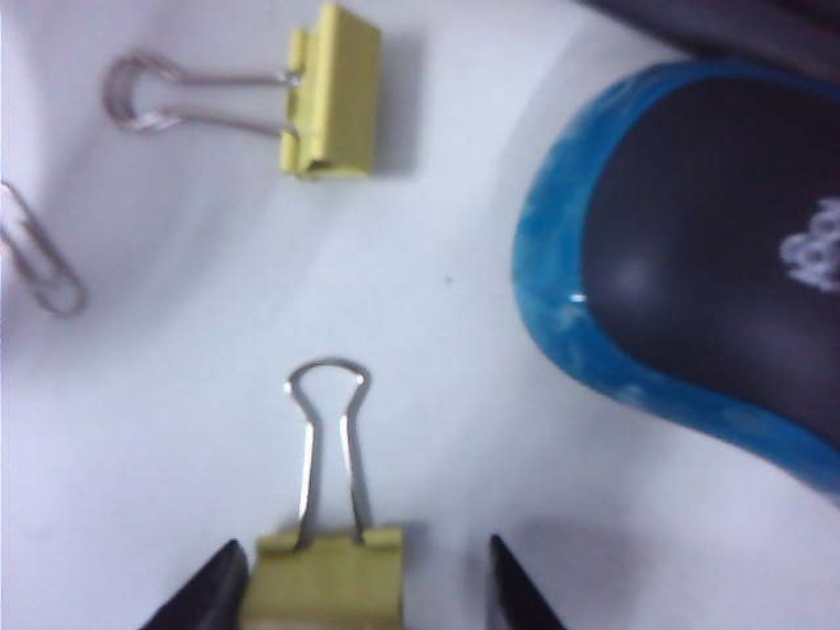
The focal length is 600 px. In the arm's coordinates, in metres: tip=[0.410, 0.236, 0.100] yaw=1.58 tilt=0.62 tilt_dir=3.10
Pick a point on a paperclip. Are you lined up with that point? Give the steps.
Paperclip: pixel (50, 278)
Spot straight below the gripper: (376, 525)
Offset right in the picture ≈ -0.060 m
Offset up in the picture ≈ 0.043 m
Picture right, in the arm's axes = (cos(yaw), sin(yaw)) = (cos(1.58), sin(1.58)) = (-0.009, 1.000)
Picture up, in the arm's axes = (-sin(yaw), cos(yaw)) = (-1.000, -0.009)
Move = offset right × picture right + offset up × picture up = -0.060 × (-0.009, 1.000) + 0.043 × (-1.000, -0.009) = (-0.042, -0.060) m
Goal = tip + move = (0.410, 0.236) + (-0.042, -0.060) = (0.368, 0.176) m
Length of the move = √((-0.042)² + (-0.060)²) = 0.073 m
Lined up (within 0.02 m)? 0.073 ≥ 0.02, so no
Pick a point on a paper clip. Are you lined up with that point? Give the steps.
Paper clip: pixel (331, 78)
Spot straight below the gripper: (376, 525)
Offset right in the picture ≈ -0.007 m
Offset up in the picture ≈ 0.075 m
Picture right, in the arm's axes = (cos(yaw), sin(yaw)) = (cos(1.58), sin(1.58)) = (-0.009, 1.000)
Picture up, in the arm's axes = (-sin(yaw), cos(yaw)) = (-1.000, -0.009)
Move = offset right × picture right + offset up × picture up = -0.007 × (-0.009, 1.000) + 0.075 × (-1.000, -0.009) = (-0.075, -0.008) m
Goal = tip + move = (0.410, 0.236) + (-0.075, -0.008) = (0.335, 0.228) m
Length of the move = √((-0.075)² + (-0.008)²) = 0.075 m
Lined up (within 0.02 m)? 0.075 ≥ 0.02, so no
